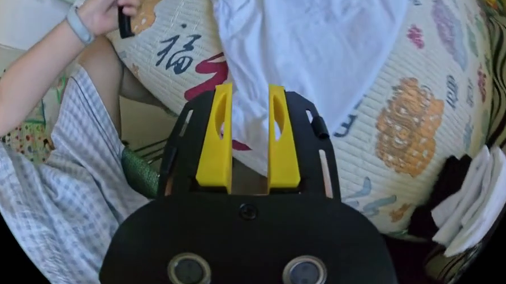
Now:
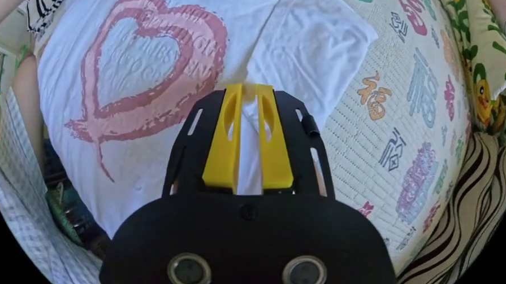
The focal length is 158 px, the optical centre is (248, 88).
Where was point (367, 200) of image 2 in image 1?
[413, 22]
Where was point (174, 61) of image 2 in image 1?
out of view
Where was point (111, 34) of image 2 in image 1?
out of view
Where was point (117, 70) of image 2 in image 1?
out of view
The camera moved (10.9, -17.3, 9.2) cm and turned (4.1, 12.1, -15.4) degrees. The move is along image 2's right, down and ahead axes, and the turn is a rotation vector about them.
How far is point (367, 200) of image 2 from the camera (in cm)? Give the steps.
Same point in image 1: (413, 22)
Lens distortion: too large to triangulate
Depth ≈ 14.2 cm
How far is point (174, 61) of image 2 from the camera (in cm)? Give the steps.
Same point in image 1: out of view, so can't triangulate
Depth ≈ 16.2 cm
